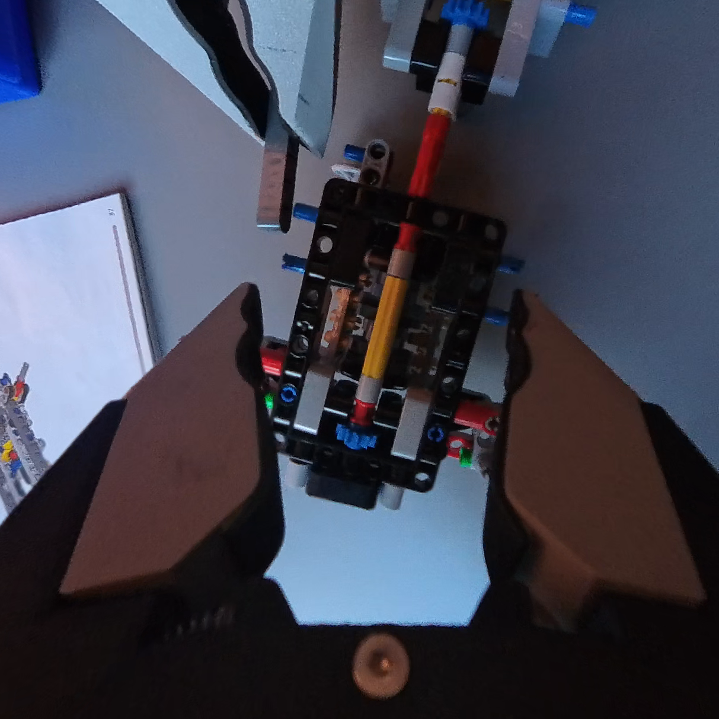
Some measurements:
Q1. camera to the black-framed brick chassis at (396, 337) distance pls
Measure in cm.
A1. about 14.5 centimeters

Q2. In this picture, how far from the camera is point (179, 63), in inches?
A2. about 4.9 inches

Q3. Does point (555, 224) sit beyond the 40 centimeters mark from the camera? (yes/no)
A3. no

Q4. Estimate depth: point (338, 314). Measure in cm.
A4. about 14.8 centimeters

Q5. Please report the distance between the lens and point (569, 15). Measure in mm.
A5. about 136 millimeters

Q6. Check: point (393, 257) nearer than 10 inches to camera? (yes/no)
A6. yes

